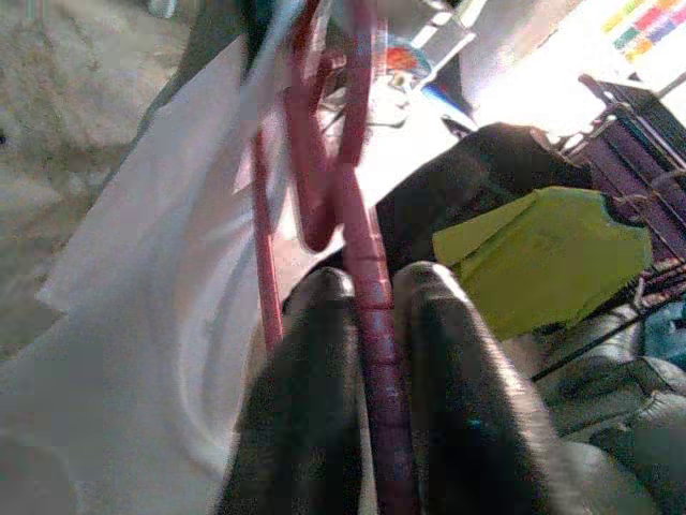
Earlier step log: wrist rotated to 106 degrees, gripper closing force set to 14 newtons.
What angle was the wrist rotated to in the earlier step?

106 degrees

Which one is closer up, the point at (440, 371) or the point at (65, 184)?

It's the point at (440, 371).

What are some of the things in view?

Dark gripper fingers, a reddish hanger-like object, white cloth, yellow-green material, dark fabric

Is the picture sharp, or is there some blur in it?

There is noticeable blur, especially on the items closest to the camera.

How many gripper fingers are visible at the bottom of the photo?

Two gripper fingers are visible.

